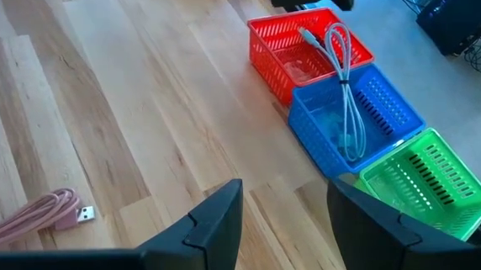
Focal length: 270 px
A vertical line starts at the photo's centre and slides sideways. To reach a side edge without ever crossing the green plastic basket at x=420, y=179, which way should it slide, left or right?
Answer:
left
If this photo were cut into a left photo and a right photo, which one, right or left, would the blue basket at x=393, y=122 mostly fit into?
Answer:
right
